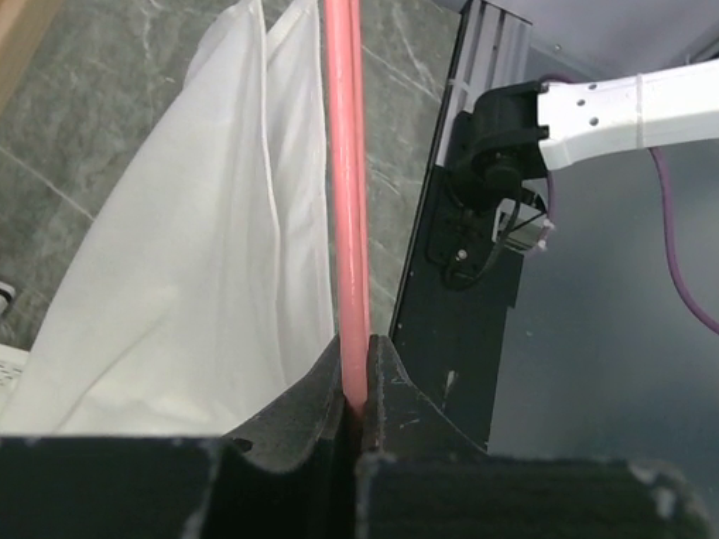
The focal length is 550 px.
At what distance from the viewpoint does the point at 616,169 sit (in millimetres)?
708

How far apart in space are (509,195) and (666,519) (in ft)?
1.775

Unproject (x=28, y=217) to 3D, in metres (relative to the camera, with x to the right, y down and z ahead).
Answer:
(-0.280, -0.044, 0.482)

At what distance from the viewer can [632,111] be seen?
0.433 metres

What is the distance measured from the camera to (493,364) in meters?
0.560

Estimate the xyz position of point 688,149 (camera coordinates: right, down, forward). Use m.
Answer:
(0.473, -0.173, 0.768)

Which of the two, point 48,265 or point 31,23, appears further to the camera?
point 31,23

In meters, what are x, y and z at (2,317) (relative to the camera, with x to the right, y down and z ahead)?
(-0.284, 0.038, 0.452)

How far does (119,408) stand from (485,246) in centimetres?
42.3

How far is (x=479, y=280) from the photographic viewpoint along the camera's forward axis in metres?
0.575

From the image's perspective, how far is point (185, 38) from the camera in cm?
58.2

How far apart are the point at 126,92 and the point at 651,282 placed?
2.057 feet

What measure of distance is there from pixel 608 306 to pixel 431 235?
237 mm

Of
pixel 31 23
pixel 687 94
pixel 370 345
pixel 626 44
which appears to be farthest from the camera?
pixel 626 44

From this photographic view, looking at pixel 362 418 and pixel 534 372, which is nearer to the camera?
pixel 362 418

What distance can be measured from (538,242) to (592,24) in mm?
327

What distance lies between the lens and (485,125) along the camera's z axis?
50.0 cm

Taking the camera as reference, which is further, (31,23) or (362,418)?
(31,23)

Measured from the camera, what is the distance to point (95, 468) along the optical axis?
0.109ft

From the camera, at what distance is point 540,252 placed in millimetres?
627

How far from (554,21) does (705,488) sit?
610 millimetres

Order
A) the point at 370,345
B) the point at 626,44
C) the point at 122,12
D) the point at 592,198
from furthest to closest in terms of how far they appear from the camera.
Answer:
1. the point at 626,44
2. the point at 592,198
3. the point at 122,12
4. the point at 370,345

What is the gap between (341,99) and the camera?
0.226 ft
